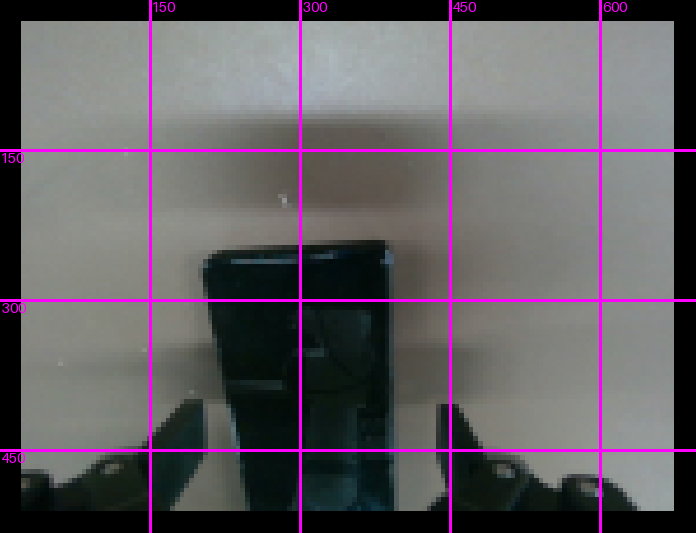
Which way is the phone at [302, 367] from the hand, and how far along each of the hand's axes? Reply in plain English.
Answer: The phone at [302, 367] is 0.008 m to the left, 0.021 m up and 0.004 m back.
